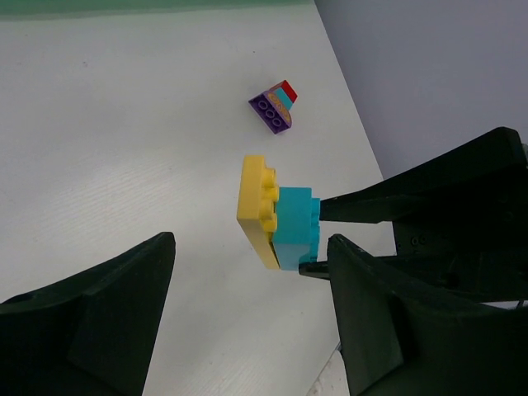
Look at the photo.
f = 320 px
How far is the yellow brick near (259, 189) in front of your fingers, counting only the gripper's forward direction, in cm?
It's 1.1 cm.
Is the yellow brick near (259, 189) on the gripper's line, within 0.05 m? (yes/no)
yes
